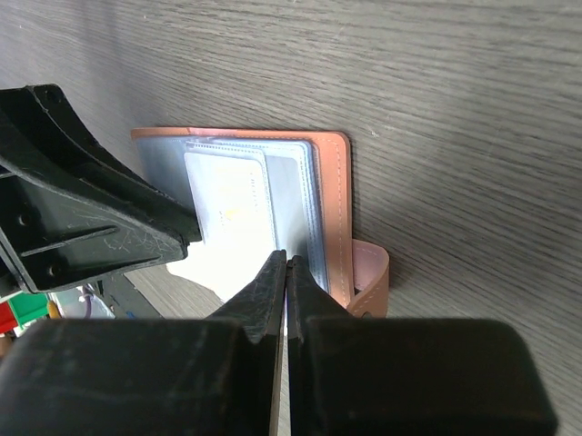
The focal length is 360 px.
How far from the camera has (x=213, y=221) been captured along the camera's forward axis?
0.608 feet

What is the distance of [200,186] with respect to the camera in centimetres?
18.2

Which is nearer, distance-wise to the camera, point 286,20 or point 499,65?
point 499,65

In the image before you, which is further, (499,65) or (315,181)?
(315,181)

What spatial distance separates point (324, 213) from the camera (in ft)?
0.447

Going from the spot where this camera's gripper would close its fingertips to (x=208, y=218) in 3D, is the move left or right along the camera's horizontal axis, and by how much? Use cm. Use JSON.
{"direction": "left", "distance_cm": 4.1}

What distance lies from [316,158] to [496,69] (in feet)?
0.203

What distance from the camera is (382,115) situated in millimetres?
112

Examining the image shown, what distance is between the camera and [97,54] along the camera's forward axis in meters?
0.236

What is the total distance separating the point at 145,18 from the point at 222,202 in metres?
0.106

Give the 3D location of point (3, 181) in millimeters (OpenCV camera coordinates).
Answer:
(-134, -17, 163)

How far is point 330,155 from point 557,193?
0.221 ft

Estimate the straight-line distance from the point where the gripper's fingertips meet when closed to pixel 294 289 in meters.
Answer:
0.048

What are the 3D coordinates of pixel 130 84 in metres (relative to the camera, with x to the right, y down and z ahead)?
(-0.100, -0.083, 0.219)

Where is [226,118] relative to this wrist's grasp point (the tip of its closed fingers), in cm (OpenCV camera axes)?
(-2.8, -6.4, 1.6)

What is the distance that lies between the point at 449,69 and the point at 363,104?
0.028 metres

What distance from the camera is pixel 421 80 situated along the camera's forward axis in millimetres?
100

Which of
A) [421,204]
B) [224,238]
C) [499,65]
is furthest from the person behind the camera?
[224,238]

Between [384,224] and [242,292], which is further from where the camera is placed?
[384,224]

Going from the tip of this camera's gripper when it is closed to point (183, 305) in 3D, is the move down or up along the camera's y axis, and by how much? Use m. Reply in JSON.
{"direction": "down", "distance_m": 0.052}

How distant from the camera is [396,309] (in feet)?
0.439

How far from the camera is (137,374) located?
3.1 centimetres

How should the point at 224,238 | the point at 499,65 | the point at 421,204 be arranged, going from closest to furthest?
the point at 499,65 → the point at 421,204 → the point at 224,238

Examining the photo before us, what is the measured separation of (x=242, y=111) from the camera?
0.512ft

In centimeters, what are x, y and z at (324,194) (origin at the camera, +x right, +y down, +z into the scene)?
(1.2, -0.9, 13.4)

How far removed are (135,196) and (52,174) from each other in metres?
0.040
